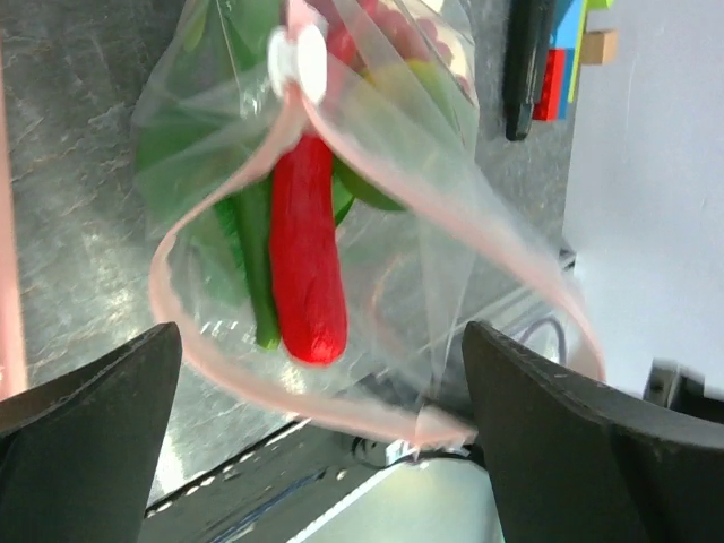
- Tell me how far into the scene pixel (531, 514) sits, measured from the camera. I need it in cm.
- Around 10.3 cm.
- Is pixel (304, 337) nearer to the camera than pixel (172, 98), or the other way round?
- Pixel (304, 337), I think.
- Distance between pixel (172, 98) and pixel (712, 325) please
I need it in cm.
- It comes to 62.1 cm.
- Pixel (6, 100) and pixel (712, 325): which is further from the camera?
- The farther one is pixel (712, 325).
